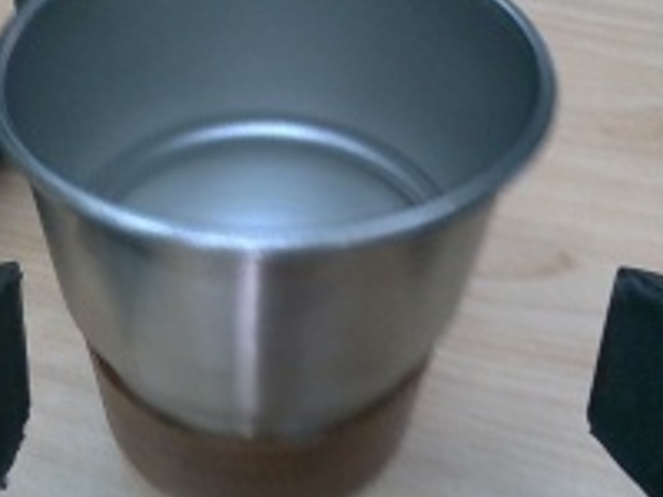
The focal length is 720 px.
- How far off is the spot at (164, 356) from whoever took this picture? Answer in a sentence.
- In camera coordinates, the spot at (164, 356) has a depth of 9.8 cm.
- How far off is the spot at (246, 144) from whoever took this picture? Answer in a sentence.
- In camera coordinates, the spot at (246, 144) has a depth of 14.1 cm.
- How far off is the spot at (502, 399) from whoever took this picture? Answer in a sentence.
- In camera coordinates, the spot at (502, 399) has a depth of 16.6 cm.
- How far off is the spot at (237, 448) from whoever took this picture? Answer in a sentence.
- In camera coordinates, the spot at (237, 448) has a depth of 11.7 cm.
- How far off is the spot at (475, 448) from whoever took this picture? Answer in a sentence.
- In camera coordinates, the spot at (475, 448) has a depth of 15.6 cm.
